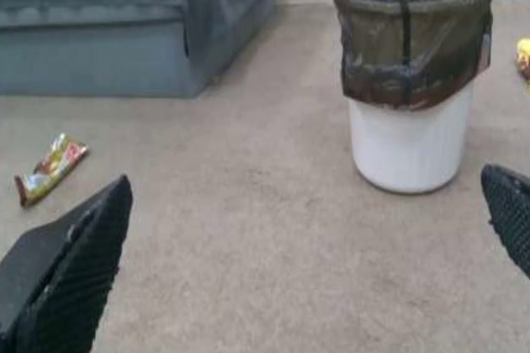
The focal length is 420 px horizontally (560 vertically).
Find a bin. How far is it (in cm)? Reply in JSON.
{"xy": [415, 20], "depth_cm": 62.0}
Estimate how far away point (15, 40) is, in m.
1.32
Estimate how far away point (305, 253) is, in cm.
65.7
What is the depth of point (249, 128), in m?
1.02
